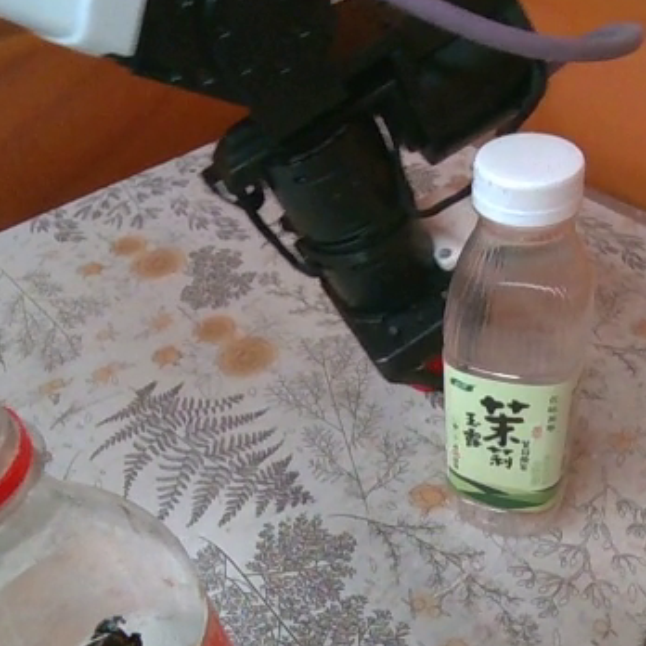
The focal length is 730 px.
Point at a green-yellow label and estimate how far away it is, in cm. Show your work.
Position in the image: (505, 427)
Edge pixels: (446, 434), (565, 448)
Span in pixels = sqrt((565 - 446)**2 + (448 - 434)**2) = 120 px
Actual span ~ 5.5 cm
Distance from the camera = focal length * actual span / span in pixels = 730 * 5.5 / 120 = 33.5 cm
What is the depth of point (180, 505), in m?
0.41
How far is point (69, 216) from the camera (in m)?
0.64
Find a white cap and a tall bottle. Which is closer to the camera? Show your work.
White cap: pixel (528, 175), depth ~ 24.9 cm
Tall bottle: pixel (522, 286), depth ~ 27.5 cm
Compare the depths: 24.9 < 27.5
Closer to the camera: white cap
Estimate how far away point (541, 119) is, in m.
0.66
